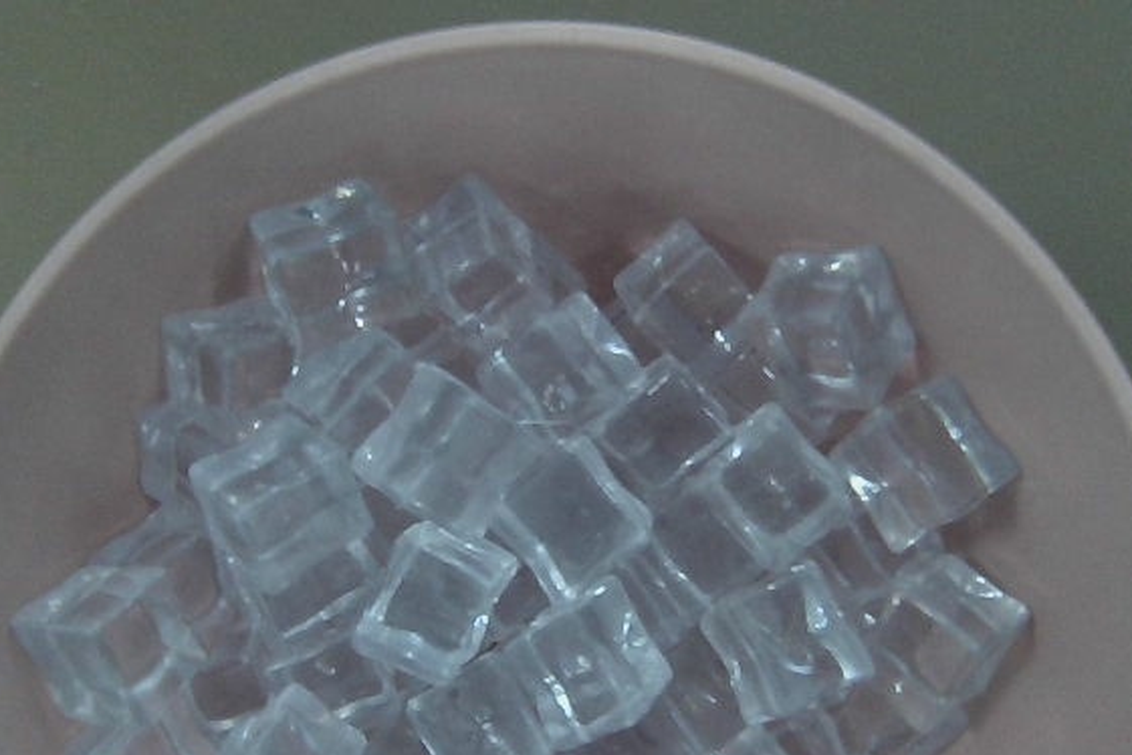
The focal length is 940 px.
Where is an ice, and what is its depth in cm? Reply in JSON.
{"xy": [919, 459], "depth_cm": 17.3}
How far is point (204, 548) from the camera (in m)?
0.172
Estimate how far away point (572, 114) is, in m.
0.158
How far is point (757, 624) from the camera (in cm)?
17.9
